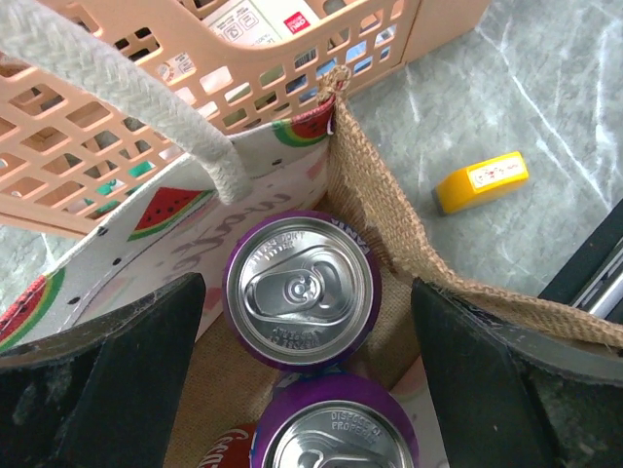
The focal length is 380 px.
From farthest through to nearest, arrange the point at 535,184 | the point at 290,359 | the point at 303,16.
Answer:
the point at 535,184 > the point at 303,16 > the point at 290,359

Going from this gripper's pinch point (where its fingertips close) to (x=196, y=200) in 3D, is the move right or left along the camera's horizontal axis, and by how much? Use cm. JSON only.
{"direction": "left", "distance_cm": 4.1}

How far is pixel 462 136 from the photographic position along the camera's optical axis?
0.871 ft

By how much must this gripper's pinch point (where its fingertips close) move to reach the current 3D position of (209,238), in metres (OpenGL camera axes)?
(-0.047, 0.018, -0.023)

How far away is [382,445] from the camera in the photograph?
0.435ft

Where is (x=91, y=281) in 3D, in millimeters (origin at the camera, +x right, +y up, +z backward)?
(-73, -15, -126)

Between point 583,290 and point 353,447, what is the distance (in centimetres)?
20.8

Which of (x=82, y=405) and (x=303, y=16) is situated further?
(x=303, y=16)

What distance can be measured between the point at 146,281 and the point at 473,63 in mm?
261

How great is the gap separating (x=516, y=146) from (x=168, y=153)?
23.0 cm

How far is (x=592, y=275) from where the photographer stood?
0.252m

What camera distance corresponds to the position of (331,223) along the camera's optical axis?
0.144 meters

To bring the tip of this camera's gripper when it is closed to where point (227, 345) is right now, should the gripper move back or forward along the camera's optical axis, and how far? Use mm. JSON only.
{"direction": "forward", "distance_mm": 96}

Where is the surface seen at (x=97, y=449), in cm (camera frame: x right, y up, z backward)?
(-4.4, -4.4, -7.8)

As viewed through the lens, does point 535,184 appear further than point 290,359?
Yes

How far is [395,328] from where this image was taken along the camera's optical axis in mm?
246

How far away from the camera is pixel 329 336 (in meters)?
0.138

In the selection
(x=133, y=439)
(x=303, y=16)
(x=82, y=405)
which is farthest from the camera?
(x=303, y=16)

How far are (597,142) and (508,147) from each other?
0.062 metres

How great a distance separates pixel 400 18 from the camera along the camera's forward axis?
0.707 ft

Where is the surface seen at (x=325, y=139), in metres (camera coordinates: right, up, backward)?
(0.005, 0.034, -0.136)

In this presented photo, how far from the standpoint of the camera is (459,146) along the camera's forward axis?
0.868 ft

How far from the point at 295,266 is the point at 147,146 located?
0.124 metres

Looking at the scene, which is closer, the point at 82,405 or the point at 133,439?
the point at 82,405

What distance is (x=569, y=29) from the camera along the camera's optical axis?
27.5cm

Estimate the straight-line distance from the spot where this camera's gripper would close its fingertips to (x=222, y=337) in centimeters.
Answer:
12.2

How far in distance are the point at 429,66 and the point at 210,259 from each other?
208 millimetres
